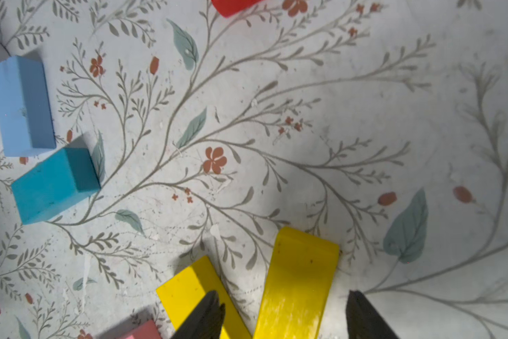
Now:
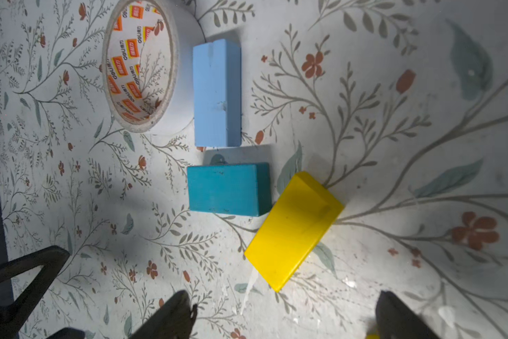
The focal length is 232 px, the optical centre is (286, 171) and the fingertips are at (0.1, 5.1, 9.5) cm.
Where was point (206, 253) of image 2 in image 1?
[43, 264]
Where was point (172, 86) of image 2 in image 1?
out of view
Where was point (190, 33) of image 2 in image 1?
out of view
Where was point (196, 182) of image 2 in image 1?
[21, 191]
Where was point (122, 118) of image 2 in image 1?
out of view
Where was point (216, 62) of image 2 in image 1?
[10, 75]
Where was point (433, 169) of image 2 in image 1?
[183, 123]
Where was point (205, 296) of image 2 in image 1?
[49, 310]
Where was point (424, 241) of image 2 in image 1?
[190, 180]
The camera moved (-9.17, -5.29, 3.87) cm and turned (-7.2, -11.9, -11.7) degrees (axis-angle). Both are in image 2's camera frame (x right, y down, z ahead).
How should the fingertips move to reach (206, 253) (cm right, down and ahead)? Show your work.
In image 1: (43, 264)
Lens distortion: small
Corrected for the turn = (43, 264) rotated by (7.2, 11.9, 11.7) degrees = (123, 183)
Disparity in x = 123 − 206 = -83 px
Pixels from centre = 123 − 286 = -163 px
Depth = (focal length × move right − pixels from centre × move ahead) ÷ disparity = (232 × (-9.17) − (-163) × 3.87) ÷ (-83) = (-2127.44 − (-630.81)) ÷ (-83) = -1496.63 ÷ (-83) = 18.0 cm
Right of the camera ≈ -6.3 cm
Down from the camera ≈ 6.0 cm
Offset = (right, down, depth) − fingertips = (-6.3, 6.0, 18.0) − (0.1, 5.1, 9.5) = (-6.4, 0.9, 8.5) cm
Between the fingers? no
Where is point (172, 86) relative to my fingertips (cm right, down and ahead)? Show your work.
In image 1: out of view, so can't triangulate
Depth by eye ≈ 14.8 cm
Right of the camera ≈ -7.3 cm
Down from the camera ≈ -5.0 cm
Offset = (right, down, depth) − fingertips = (-7.3, -5.0, 14.8) − (0.1, 5.1, 9.5) = (-7.4, -10.1, 5.3) cm
Between the fingers? no
